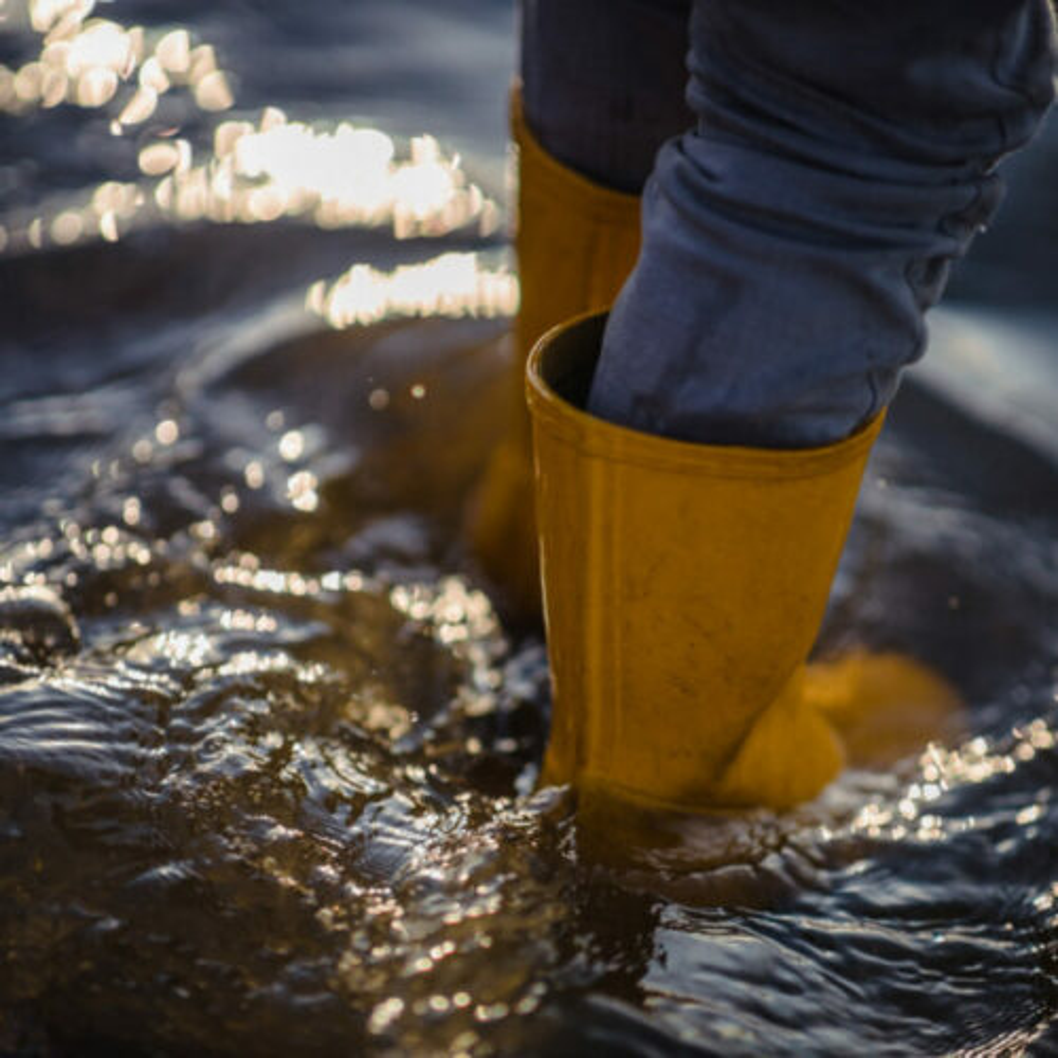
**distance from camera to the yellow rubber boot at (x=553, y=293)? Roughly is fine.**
The depth is 38 in.

